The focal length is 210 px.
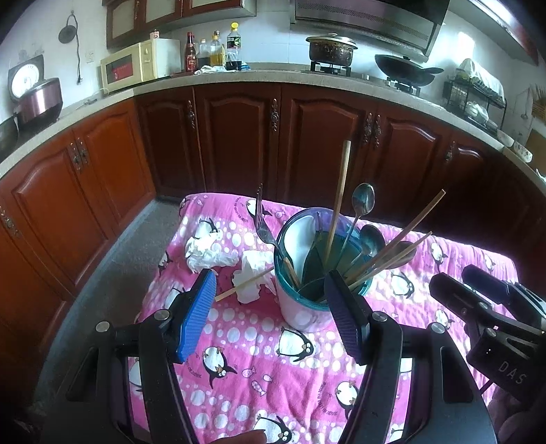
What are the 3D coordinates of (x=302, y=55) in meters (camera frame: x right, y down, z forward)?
(0.186, -1.041, 1.035)

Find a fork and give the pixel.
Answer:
(263, 228)

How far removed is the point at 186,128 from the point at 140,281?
794mm

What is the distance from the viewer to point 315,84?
2.295ft

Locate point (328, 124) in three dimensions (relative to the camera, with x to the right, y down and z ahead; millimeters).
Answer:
(234, -409, 816)

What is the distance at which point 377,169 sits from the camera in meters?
0.892

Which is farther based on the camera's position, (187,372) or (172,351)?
(187,372)

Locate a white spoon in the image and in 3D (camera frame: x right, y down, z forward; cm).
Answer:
[302,239], at (3.7, 2.2, 27.0)

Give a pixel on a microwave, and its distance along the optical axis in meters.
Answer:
(133, 66), 0.836 meters

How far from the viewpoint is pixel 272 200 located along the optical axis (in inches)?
44.75

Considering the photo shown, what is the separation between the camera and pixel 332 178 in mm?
981

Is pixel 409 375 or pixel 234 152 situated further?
pixel 234 152

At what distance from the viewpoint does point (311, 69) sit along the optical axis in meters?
0.888

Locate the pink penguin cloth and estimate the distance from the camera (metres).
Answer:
[237, 343], 0.262 metres

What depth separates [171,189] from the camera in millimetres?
1222

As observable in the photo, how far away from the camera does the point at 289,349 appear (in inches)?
10.21

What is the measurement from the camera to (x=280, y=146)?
927 millimetres

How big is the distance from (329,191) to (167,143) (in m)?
0.890

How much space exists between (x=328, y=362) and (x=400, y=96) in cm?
90.8

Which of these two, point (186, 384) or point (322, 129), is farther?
point (322, 129)

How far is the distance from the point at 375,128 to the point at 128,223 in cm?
136.9
